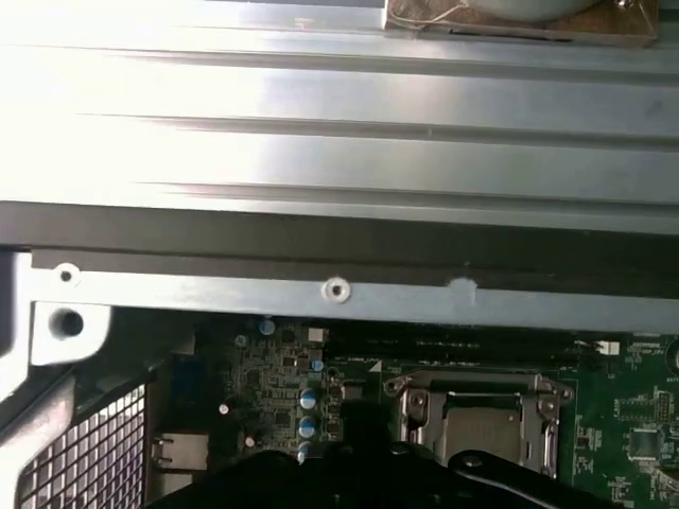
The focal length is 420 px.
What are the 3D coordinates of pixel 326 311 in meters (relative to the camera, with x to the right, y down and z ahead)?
(-0.002, 0.010, 0.078)

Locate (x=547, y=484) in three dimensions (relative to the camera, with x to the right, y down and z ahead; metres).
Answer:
(0.050, 0.054, 0.100)

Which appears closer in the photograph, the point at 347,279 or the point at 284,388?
the point at 347,279

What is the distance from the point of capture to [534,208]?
258mm

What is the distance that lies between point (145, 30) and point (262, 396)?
222mm

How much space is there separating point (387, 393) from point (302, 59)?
0.199 meters

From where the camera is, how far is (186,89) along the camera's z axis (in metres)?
0.244

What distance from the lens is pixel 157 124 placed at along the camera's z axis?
0.245m

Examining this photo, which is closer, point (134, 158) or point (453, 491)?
point (453, 491)

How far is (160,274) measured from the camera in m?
0.077

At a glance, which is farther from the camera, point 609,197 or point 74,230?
point 609,197

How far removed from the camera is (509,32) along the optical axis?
9.81 inches

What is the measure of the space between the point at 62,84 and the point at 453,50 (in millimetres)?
231

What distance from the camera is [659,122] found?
0.826ft

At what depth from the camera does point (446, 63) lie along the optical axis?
25.1cm

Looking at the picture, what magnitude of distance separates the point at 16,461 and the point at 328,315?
0.077m

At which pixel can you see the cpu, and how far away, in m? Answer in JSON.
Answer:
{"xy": [480, 433], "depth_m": 0.219}

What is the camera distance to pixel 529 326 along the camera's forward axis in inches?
3.09
